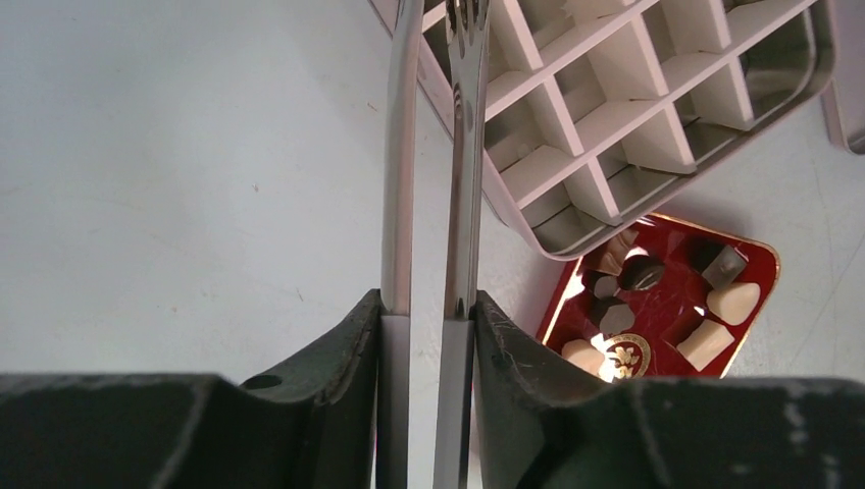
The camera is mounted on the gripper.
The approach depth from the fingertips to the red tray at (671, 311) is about 0.088 metres.
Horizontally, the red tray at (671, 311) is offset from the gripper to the right.
